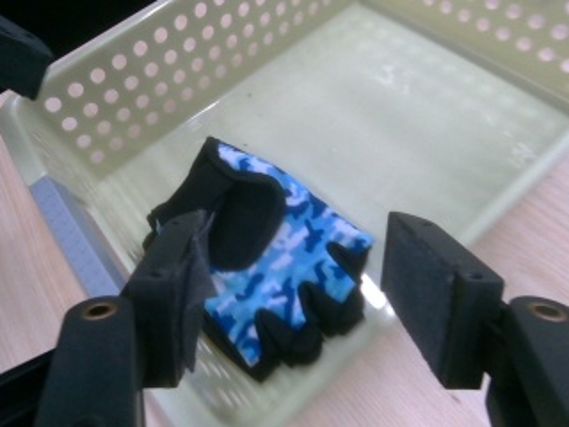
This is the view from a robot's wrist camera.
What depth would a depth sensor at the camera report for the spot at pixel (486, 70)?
approximately 27.3cm
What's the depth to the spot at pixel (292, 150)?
approximately 26.0cm
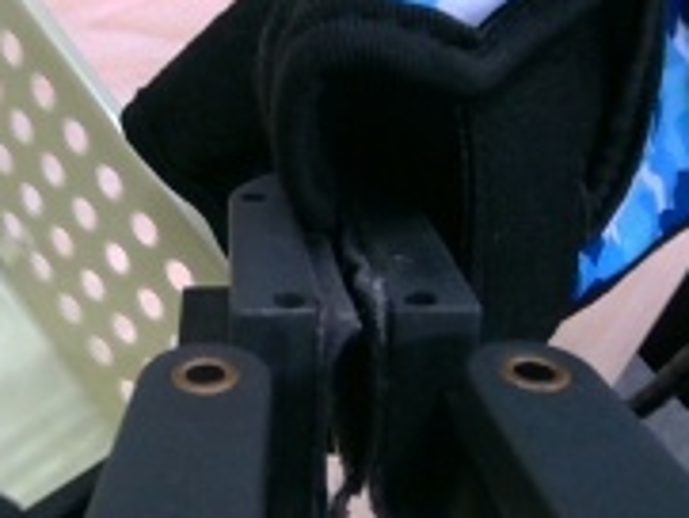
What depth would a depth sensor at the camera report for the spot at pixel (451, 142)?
approximately 9.3cm
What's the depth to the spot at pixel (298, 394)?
approximately 7.8cm
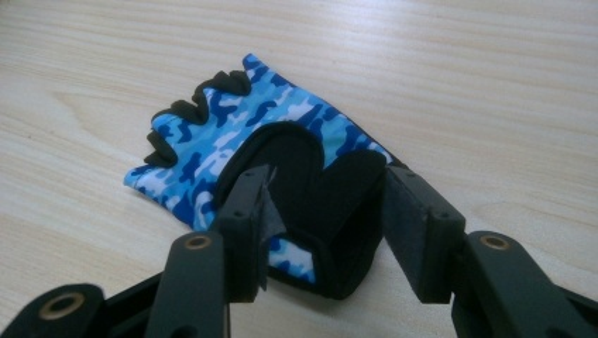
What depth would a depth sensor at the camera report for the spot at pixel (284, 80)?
approximately 15.8cm
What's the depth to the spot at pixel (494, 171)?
approximately 14.0cm
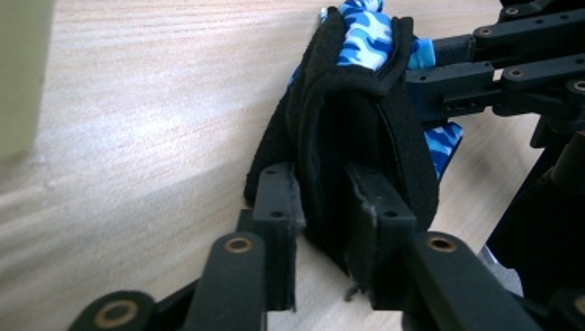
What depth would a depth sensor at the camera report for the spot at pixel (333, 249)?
approximately 10.2cm
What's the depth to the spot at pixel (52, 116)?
approximately 8.2cm
